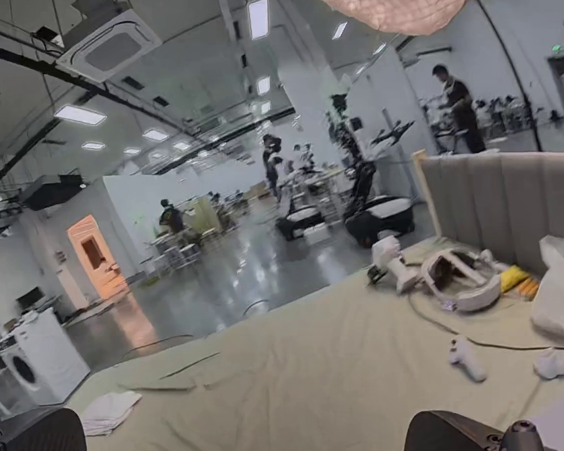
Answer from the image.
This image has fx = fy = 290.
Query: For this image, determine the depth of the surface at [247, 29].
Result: approx. 20.0 ft
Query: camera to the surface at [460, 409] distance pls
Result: approx. 1.4 ft
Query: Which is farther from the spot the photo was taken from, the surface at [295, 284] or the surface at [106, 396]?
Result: the surface at [295, 284]
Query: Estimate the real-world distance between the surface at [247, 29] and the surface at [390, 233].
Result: approx. 20.6 ft
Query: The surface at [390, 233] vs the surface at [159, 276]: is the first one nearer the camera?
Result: yes
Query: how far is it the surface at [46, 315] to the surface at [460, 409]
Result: approx. 10.5 ft
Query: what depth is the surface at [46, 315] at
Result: approx. 6.8 ft
